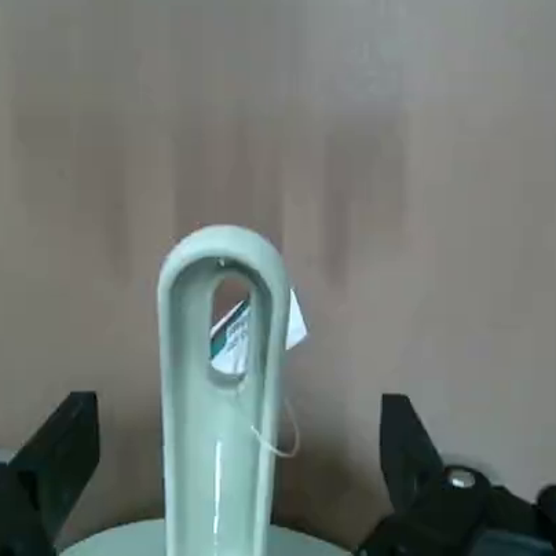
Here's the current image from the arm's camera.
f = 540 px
Query: What is the vertical displacement of the dustpan @ (218, 420) from the gripper axis in the end effector's frame, in centimeters?
Result: Down by 0.3 centimeters
Query: Sideways, where's the dustpan @ (218, 420) compared to the fingertips, in centimeters?
Result: Left by 0.7 centimeters
